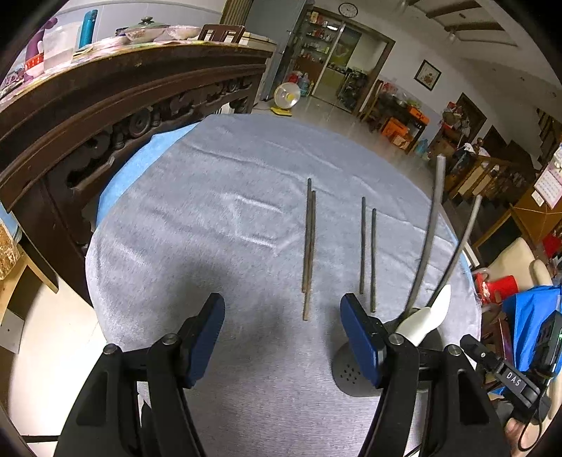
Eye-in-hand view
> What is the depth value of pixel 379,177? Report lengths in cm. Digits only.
55.8
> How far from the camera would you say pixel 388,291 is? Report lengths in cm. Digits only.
30.5
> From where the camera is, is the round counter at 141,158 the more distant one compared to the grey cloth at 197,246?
yep
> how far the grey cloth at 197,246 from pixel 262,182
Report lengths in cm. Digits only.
17.2
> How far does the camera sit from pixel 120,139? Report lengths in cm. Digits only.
26.4
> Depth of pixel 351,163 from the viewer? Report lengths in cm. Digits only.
54.3
